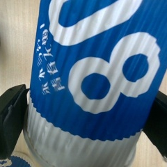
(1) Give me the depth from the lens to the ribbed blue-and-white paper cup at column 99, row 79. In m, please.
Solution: Depth: 0.048 m.
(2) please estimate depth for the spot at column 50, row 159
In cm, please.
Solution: Close to 6.0 cm.
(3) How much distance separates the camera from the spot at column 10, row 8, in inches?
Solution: Maybe 7.2 in.
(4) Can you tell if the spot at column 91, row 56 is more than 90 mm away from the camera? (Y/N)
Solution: N.
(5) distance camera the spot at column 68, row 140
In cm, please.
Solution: Looks like 5.5 cm.
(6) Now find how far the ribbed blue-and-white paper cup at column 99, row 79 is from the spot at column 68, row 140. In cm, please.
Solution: Straight line: 2.6 cm.
